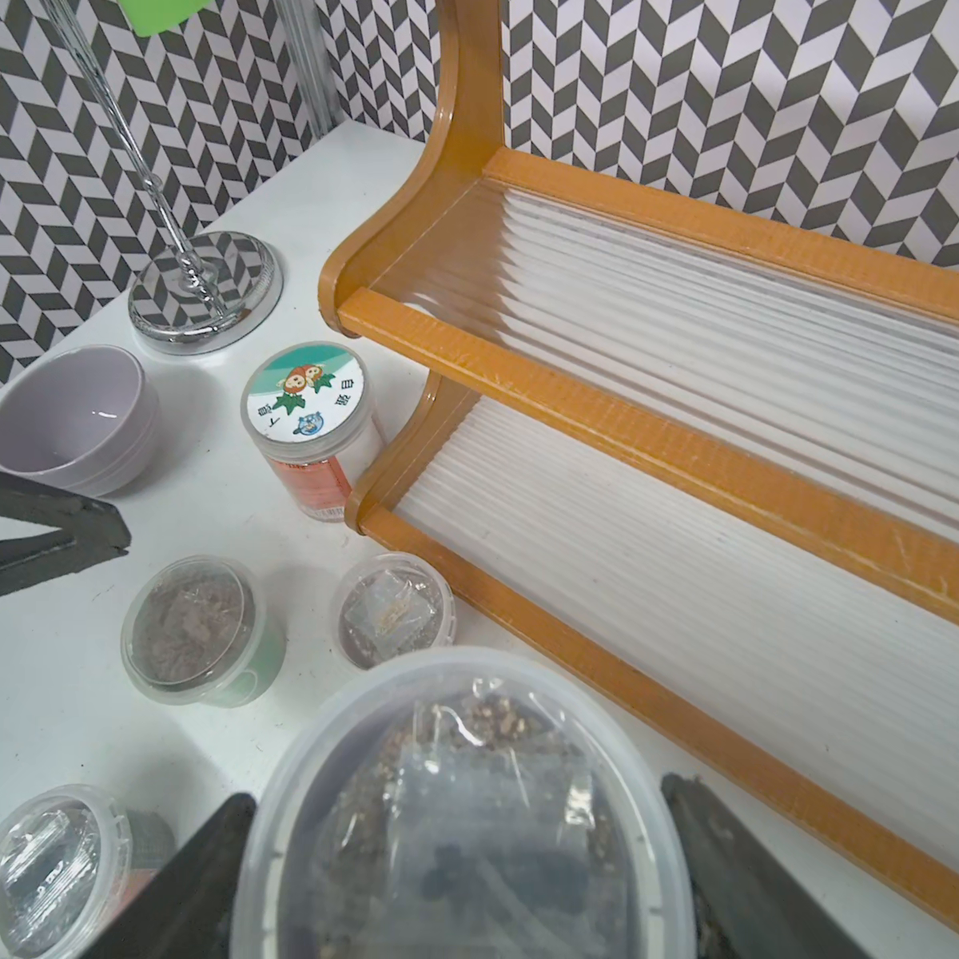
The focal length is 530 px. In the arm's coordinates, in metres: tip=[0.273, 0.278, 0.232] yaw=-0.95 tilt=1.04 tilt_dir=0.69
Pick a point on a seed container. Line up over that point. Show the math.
Seed container: at (465, 815)
Spot straight below the gripper: (450, 807)
Gap right in the picture ≈ 0.002 m
Gap up in the picture ≈ -0.002 m
Picture right, in the arm's axes = (cos(yaw), sin(yaw)) = (cos(-0.95), sin(-0.95)) = (0.582, -0.813)
Picture up, in the arm's axes = (-sin(yaw), cos(yaw)) = (0.813, 0.582)
Move = gap right × picture right + gap up × picture up = 0.002 × (0.582, -0.813) + (-0.002) × (0.813, 0.582) = (0.000, -0.003) m
Goal = tip + move = (0.273, 0.278) + (0.000, -0.003) = (0.273, 0.275) m
Length of the move = √(0.000² + (-0.003)²) = 0.003 m
Lined up already (within 0.02 m)? 0.003 < 0.02, so yes
